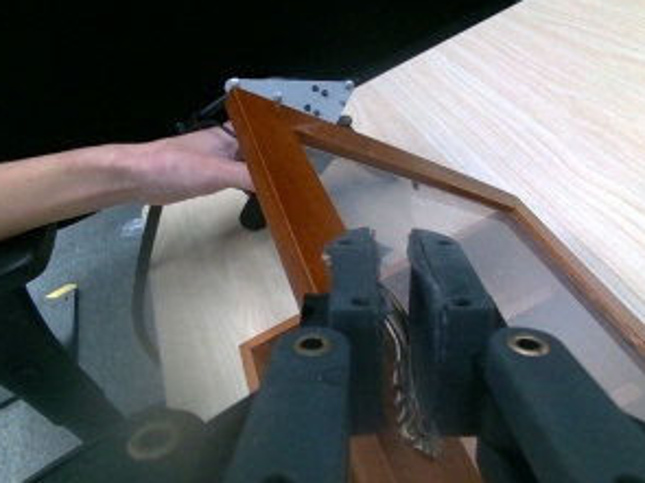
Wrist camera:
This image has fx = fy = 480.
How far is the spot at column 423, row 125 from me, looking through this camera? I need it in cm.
Roughly 46.6 centimeters

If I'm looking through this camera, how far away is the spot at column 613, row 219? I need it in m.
Roughly 0.329 meters

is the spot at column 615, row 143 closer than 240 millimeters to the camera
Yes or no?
No

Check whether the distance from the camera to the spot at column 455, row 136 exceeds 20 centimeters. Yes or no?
Yes

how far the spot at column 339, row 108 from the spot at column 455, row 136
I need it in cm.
Roughly 15.9 centimeters

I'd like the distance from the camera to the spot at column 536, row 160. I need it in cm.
Roughly 38.8 centimeters

